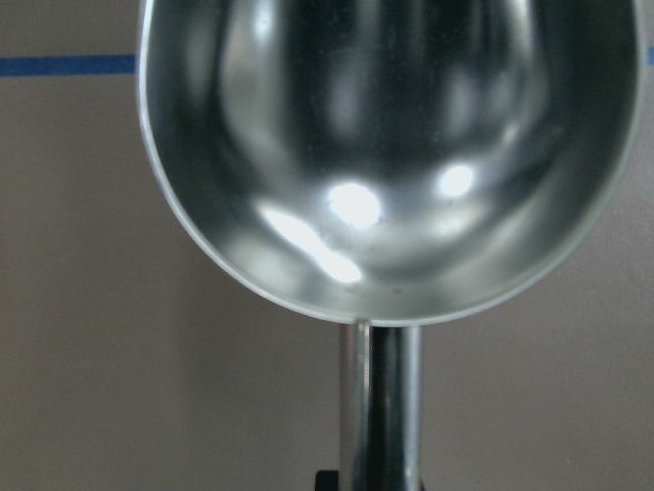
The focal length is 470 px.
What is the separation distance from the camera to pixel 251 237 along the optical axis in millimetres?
115

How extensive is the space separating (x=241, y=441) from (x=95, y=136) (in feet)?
0.62

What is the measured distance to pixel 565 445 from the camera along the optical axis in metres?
0.30

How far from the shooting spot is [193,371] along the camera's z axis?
0.27 m

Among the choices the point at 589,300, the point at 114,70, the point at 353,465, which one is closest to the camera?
the point at 353,465

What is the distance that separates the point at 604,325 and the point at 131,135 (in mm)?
302

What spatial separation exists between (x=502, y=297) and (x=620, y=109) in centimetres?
5.4

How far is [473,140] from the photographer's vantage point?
130 millimetres

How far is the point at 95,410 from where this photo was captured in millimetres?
267

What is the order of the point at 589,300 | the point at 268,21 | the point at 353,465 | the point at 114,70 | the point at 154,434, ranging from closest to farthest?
the point at 353,465
the point at 268,21
the point at 114,70
the point at 154,434
the point at 589,300

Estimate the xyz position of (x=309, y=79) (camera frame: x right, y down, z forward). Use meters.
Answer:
(-0.005, -0.046, 0.131)

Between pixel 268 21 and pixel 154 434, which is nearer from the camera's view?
pixel 268 21

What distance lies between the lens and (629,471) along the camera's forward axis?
0.31 meters

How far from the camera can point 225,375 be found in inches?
10.74

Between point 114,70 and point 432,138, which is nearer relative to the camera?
point 432,138

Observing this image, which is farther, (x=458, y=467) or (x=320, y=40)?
(x=458, y=467)

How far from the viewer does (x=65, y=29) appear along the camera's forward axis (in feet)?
0.80

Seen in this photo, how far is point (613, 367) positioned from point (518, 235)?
0.24 m

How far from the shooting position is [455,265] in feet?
0.39

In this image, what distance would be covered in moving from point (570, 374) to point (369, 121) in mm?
244

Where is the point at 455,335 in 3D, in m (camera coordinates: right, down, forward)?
(0.076, 0.055, 0.285)

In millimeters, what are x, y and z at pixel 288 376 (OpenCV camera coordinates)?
(-23, 78, 277)

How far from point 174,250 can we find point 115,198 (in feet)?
0.14
